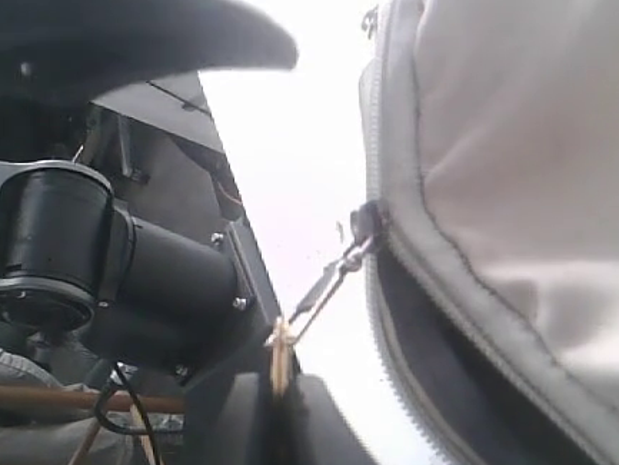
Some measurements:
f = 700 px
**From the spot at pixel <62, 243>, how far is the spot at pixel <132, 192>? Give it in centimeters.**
about 235.9 centimeters

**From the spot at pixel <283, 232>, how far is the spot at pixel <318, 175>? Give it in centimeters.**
about 4.6 centimeters

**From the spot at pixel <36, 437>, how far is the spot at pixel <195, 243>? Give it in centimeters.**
about 127.2 centimeters

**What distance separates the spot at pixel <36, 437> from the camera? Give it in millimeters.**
about 1544 millimeters

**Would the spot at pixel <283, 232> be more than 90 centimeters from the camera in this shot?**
nope

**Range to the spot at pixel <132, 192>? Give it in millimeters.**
about 2695 millimeters

